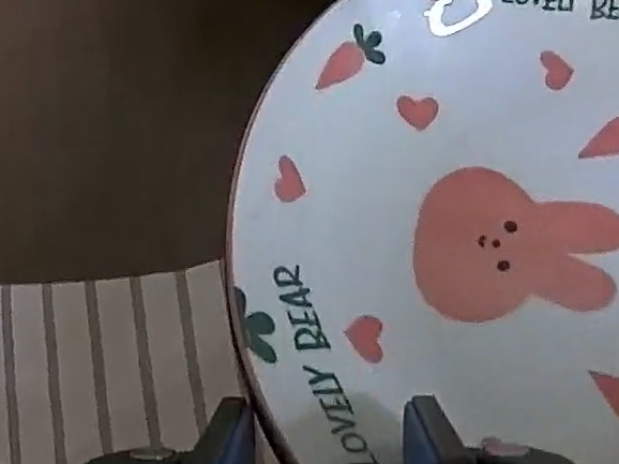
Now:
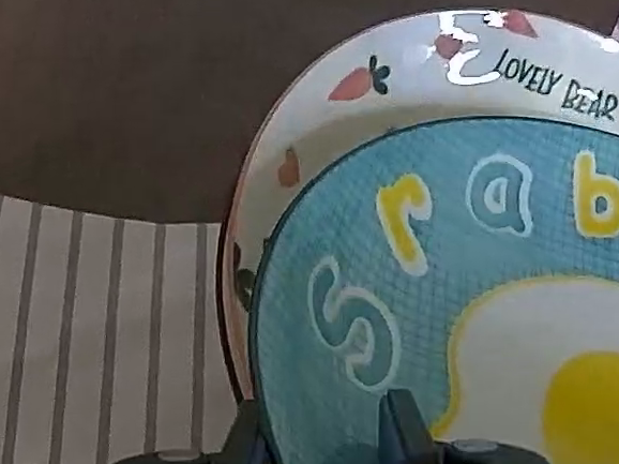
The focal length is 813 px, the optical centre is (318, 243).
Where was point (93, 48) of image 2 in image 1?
[70, 101]
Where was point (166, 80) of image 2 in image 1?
[153, 113]
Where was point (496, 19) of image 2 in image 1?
out of view
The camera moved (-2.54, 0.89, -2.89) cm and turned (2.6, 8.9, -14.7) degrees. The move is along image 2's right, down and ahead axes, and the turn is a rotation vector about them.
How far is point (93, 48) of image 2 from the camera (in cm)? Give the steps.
Match in image 1: (70, 101)
Lens distortion: too large to triangulate
Depth by eye ≈ 25.5 cm
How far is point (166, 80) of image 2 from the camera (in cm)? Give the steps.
Match in image 1: (153, 113)
Lens distortion: small
Corrected for the turn = (153, 113) rotated by (-2.6, -8.9, 14.7) degrees = (55, 90)
Disparity in x = 55 − 166 = -111 px
Pixels from centre = 55 − 318 = -263 px
Depth = (focal length × move right − pixels from centre × move ahead) / disparity = (813 × (-2.54) − (-263) × (-2.89)) / (-111) = (-2065.02 − 760.07) / (-111) = -2825.09 / (-111) = 25.5 cm
